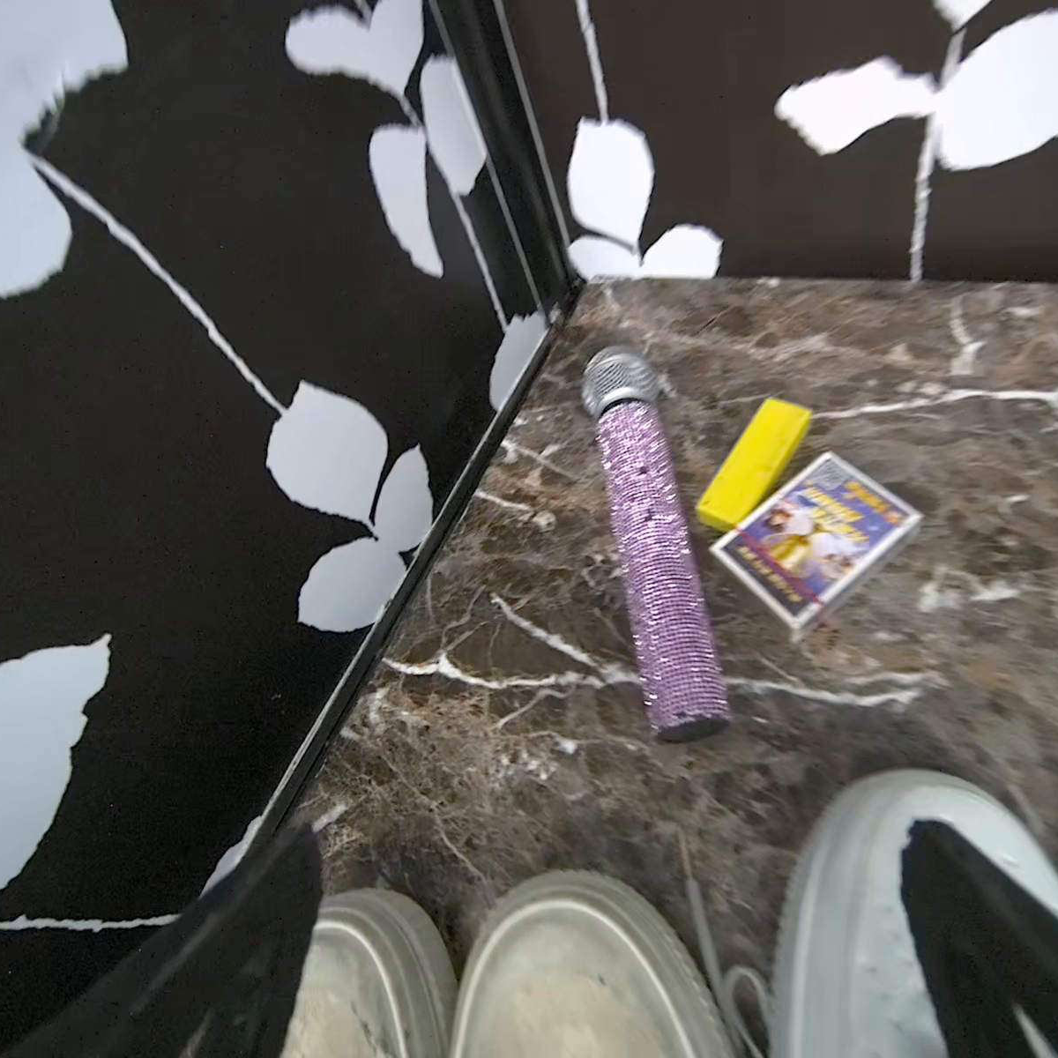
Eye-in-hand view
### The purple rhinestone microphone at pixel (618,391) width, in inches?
1.4 inches

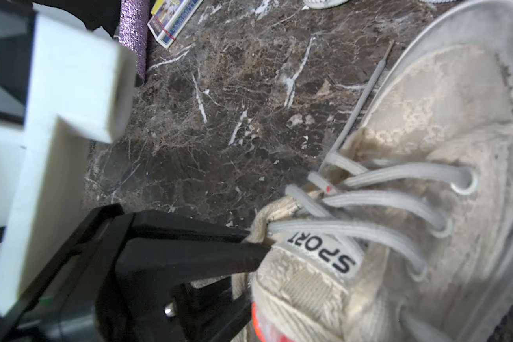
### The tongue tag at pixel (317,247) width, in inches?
0.4 inches

